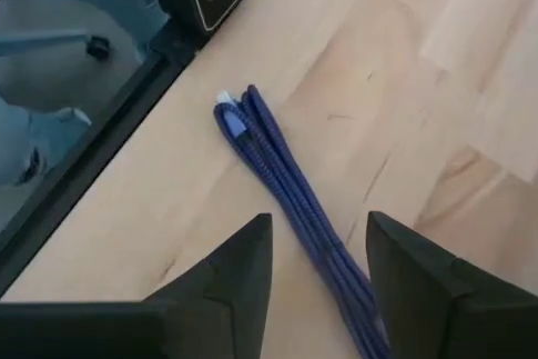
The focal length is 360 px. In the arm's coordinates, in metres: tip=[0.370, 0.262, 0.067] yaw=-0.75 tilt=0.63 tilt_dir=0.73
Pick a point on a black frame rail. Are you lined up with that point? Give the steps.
Black frame rail: pixel (69, 186)
Going straight down, the gripper lands at: (301, 241)
Error right in the picture ≈ -0.116 m
Error up in the picture ≈ 0.026 m
Picture right, in the arm's axes = (cos(yaw), sin(yaw)) = (cos(-0.75), sin(-0.75)) = (0.732, -0.682)
Picture up, in the arm's axes = (-sin(yaw), cos(yaw)) = (0.682, 0.732)
Move = error right × picture right + error up × picture up = -0.116 × (0.732, -0.682) + 0.026 × (0.682, 0.732) = (-0.067, 0.098) m
Goal = tip + move = (0.370, 0.262) + (-0.067, 0.098) = (0.303, 0.360) m
Length of the move = √((-0.067)² + 0.098²) = 0.119 m
Lined up (within 0.02 m)? 0.119 ≥ 0.02, so no
